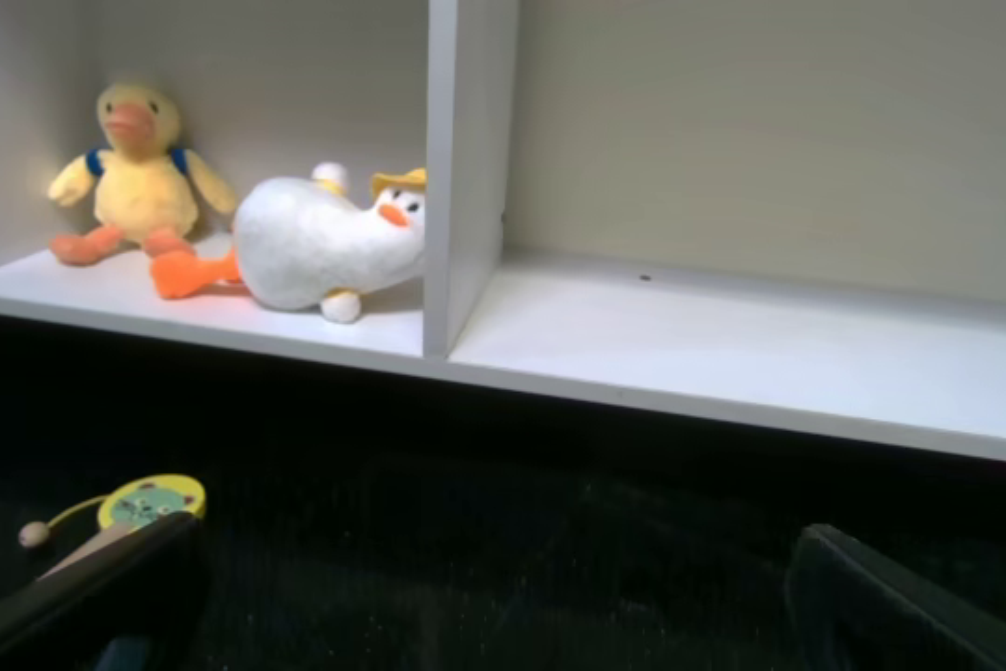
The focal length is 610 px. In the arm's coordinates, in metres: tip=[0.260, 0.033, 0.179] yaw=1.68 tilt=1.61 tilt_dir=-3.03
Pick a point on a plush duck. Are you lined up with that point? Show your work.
Plush duck: at (323, 252)
Going straight down, the gripper lands: below the picture
Offset right in the picture: about -0.102 m
Offset up in the picture: about 0.247 m
Picture right, in the arm's axes = (cos(yaw), sin(yaw)) = (cos(1.68), sin(1.68)) = (-0.109, 0.994)
Picture up, in the arm's axes = (-sin(yaw), cos(yaw)) = (-0.994, -0.109)
Move = offset right * picture right + offset up * picture up = -0.102 * (-0.109, 0.994) + 0.247 * (-0.994, -0.109) = (-0.234, -0.128) m
New position = tip + move = (0.260, 0.033) + (-0.234, -0.128) = (0.026, -0.095) m
Length of the move = sqrt((-0.234)^2 + (-0.128)^2) = 0.267 m
Lined up (within 0.02 m)? 0.267 >= 0.02, so no
